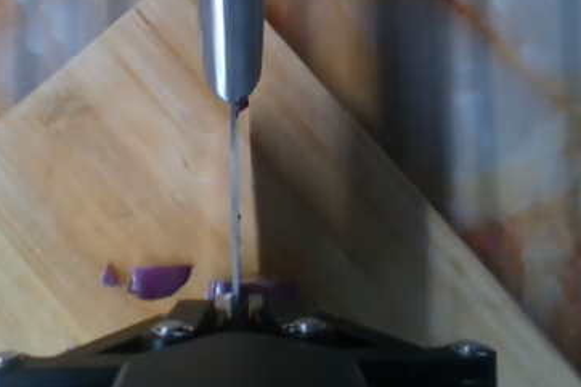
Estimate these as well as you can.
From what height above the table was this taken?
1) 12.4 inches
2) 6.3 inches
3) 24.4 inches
1)
